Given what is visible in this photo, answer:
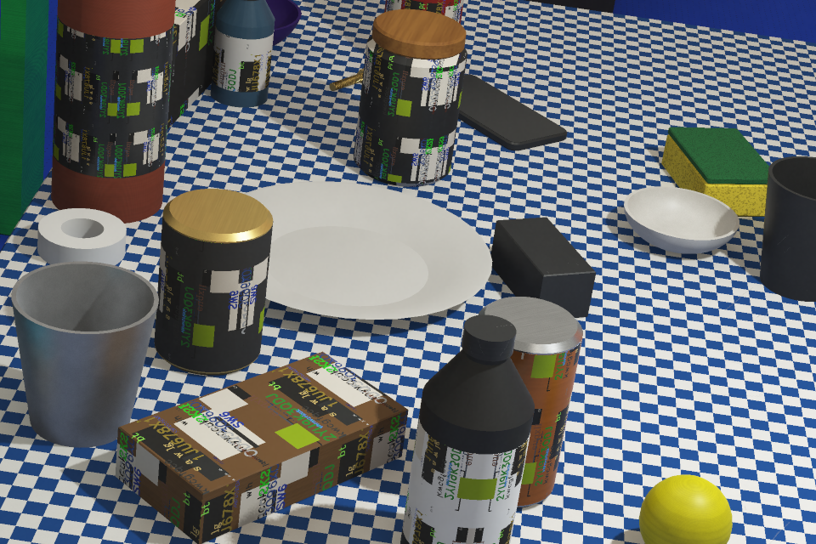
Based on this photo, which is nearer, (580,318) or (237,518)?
(237,518)

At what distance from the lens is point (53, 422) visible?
1176 mm

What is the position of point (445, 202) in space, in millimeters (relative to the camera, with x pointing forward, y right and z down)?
(1560, 32, -58)

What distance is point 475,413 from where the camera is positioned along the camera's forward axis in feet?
3.47

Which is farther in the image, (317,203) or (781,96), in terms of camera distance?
(781,96)

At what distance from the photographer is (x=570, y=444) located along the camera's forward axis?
1258 millimetres

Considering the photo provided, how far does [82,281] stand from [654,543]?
401mm

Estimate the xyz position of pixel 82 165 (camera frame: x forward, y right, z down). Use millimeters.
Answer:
(1433, -250, -82)

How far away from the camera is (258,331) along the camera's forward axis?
128.7 centimetres

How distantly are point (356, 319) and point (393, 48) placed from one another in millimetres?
265

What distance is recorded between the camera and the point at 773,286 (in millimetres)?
1488

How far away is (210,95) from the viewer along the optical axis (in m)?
1.70

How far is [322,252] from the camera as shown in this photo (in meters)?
1.45

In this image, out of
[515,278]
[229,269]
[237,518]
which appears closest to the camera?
[237,518]

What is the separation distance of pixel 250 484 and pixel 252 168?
50.1 cm

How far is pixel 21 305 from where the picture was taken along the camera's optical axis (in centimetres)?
117.8

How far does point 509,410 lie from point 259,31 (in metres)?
0.68

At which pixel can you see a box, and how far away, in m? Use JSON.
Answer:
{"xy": [259, 445], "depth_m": 1.145}
